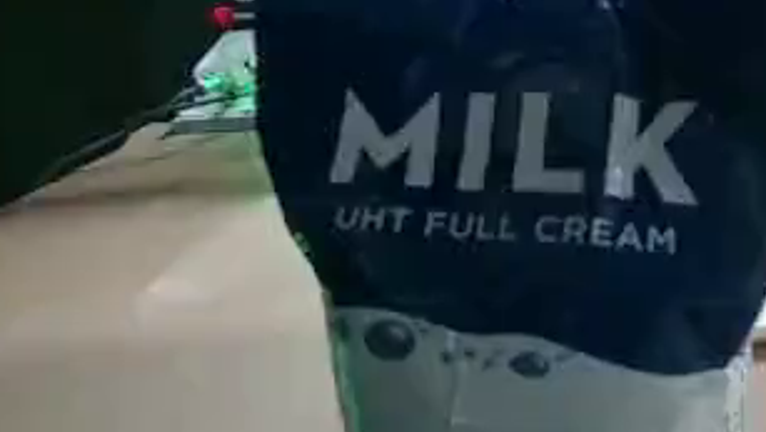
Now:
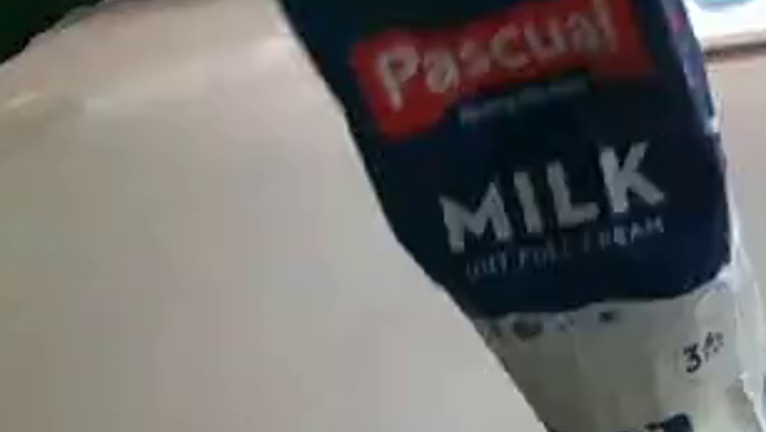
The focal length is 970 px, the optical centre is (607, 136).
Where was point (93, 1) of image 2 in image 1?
[5, 201]
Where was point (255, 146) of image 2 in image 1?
out of view
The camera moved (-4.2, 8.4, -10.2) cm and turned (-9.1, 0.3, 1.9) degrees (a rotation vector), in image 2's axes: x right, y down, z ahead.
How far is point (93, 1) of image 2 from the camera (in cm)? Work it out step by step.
Match in image 1: (5, 201)
Lens distortion: small
Without the rotation = (5, 201) rotated by (9.1, -0.3, -1.9) degrees = (-2, 67)
Disparity in x = -2 - 93 = -95 px
Pixels from centre = -2 - 607 = -609 px
Depth = (focal length * move right - pixels from centre * move ahead) / disparity = (970 * (-4.2) - (-609) * (-10.2)) / (-95) = (-4074 - 6211.8) / (-95) = -10285.8 / (-95) = 108.3 cm
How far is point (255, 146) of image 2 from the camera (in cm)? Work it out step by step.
Match in image 1: out of view, so can't triangulate
Estimated depth: about 60.2 cm
